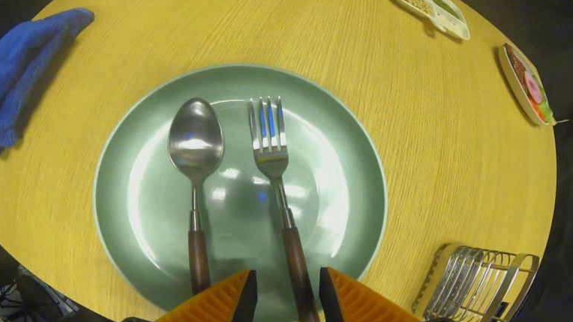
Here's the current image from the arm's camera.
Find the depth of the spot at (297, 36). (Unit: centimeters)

Approx. 21.1 cm.

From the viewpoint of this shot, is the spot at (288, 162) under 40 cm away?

Yep.

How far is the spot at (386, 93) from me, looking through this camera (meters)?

Approx. 0.222 m.

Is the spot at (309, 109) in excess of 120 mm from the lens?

Yep.

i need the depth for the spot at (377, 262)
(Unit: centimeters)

Approx. 18.8 cm.

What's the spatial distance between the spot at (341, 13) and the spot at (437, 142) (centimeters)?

Approx. 20.7 cm.

